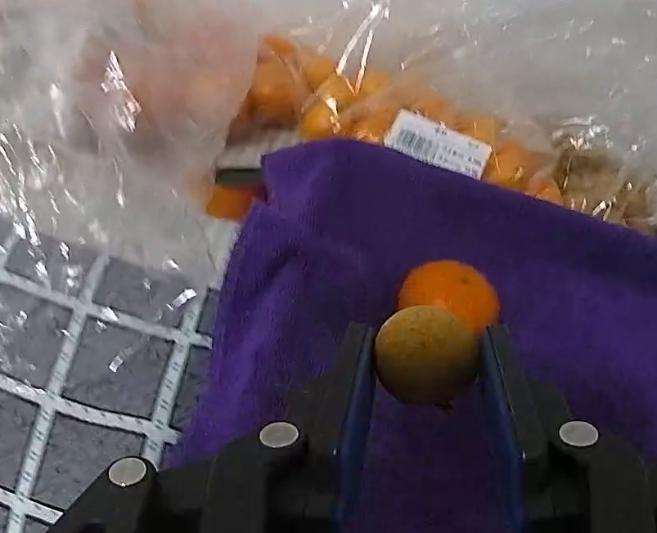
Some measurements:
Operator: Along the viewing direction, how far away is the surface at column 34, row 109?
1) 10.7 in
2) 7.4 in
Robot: 2
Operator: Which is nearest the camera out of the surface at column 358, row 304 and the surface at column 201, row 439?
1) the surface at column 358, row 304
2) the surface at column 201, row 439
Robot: 2
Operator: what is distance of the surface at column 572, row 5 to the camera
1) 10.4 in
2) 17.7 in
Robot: 1
